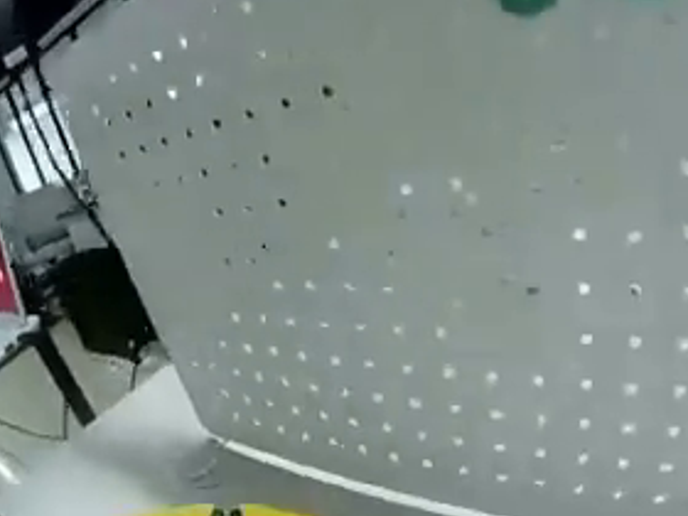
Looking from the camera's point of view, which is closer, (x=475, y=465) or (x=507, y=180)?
(x=507, y=180)

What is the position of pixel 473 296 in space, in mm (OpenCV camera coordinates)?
(63, 18, 247)

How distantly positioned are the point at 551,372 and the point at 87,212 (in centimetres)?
295.8

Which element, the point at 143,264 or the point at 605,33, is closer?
the point at 605,33

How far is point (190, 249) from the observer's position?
0.346 meters

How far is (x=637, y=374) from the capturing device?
0.214 metres

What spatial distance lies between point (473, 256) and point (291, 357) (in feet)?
0.515

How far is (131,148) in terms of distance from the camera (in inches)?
12.97

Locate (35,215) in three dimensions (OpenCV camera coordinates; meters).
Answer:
(-2.352, -0.346, 3.498)

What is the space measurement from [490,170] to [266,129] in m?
0.117

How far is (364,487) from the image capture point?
0.376 metres

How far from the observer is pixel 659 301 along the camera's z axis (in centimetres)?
19.5

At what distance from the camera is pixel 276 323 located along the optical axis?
0.334 metres

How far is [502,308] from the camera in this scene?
24.1 cm

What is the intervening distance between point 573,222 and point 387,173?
8.8cm

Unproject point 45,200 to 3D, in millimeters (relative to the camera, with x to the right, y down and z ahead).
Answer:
(-2228, -452, 3449)

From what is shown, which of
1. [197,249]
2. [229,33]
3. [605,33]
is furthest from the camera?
[197,249]

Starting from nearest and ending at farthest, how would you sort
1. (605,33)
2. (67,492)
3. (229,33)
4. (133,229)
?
(605,33), (229,33), (133,229), (67,492)

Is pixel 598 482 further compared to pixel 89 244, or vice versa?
pixel 89 244

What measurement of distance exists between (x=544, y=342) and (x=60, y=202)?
3767 millimetres

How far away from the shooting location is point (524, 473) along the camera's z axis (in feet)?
0.913

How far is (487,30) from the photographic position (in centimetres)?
18.4

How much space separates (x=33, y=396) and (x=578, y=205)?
287.1 cm
